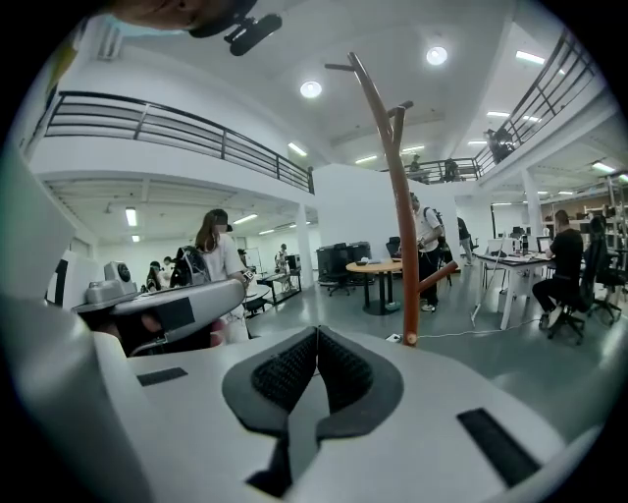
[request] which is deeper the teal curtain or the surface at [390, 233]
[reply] not in view
[request] How far is the surface at [353, 295] away from the round table at [379, 268] in feet?
[reply] 4.7
[request] Between the surface at [264, 177] and the surface at [313, 236], what's closest to the camera?
[reply] surface at [264, 177]
[request] I'd like the distance from the camera to the surface at [238, 150]. Report lengths in feet.
[reply] 8.5
